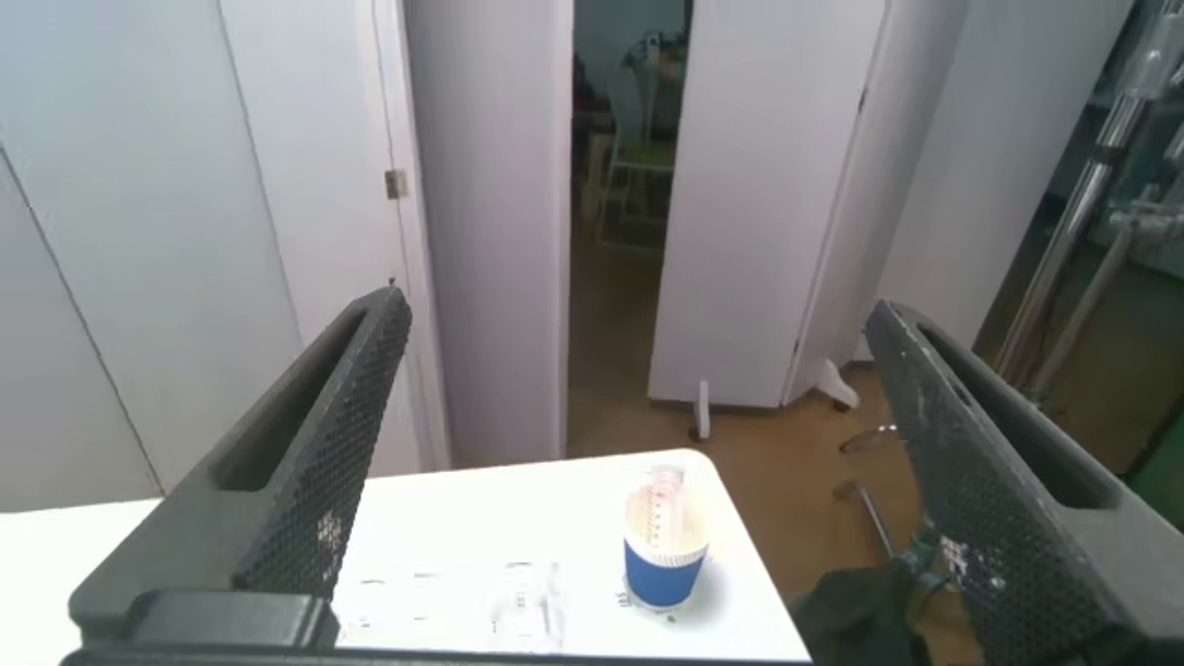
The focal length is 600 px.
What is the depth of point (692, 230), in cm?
150.4
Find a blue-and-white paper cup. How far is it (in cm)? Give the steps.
Location: (663, 515)
Endpoints: (666, 467), (666, 607)
Apparent size = 607 - 467 = 140 px
Real size: about 11.6 cm
Depth = focal length * real size / apparent size = 600 * 11.6 / 140 = 49.7 cm
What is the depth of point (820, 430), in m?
1.767
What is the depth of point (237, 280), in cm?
121.0
